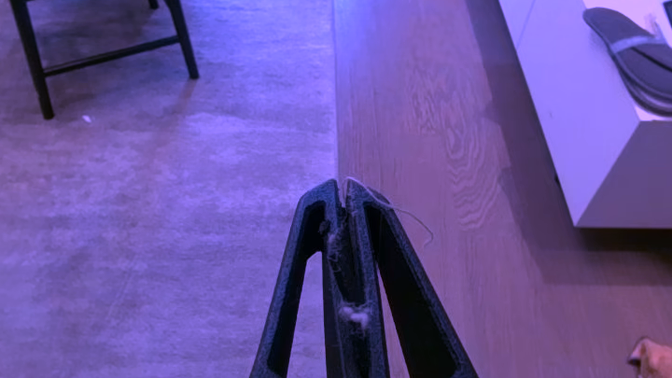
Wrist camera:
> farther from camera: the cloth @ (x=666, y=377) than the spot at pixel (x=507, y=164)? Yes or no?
no
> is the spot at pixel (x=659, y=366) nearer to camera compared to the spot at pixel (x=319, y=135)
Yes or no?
yes
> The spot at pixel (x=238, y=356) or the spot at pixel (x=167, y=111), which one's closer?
spot at pixel (x=238, y=356)
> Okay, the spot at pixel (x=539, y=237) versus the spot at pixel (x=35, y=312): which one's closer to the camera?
spot at pixel (x=35, y=312)
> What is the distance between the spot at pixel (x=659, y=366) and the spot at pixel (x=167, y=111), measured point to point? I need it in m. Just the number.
1.25
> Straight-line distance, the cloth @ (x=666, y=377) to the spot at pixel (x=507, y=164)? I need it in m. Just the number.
0.61
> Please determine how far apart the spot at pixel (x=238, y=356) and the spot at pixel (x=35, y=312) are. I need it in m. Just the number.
0.43
